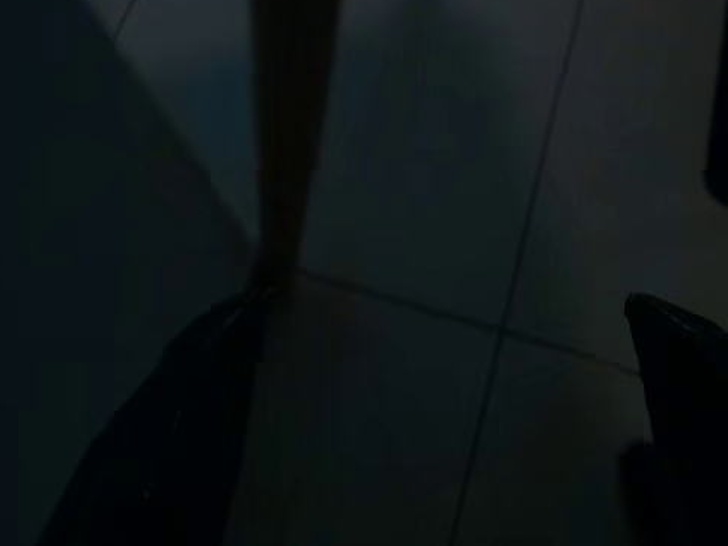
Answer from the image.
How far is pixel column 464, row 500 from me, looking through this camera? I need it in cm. 66 cm
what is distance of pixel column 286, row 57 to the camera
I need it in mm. 343 mm
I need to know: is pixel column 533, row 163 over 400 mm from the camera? yep
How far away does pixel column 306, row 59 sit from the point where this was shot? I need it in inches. 14 in
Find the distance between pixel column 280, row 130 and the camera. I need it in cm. 41 cm
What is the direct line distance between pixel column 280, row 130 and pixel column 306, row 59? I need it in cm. 7 cm
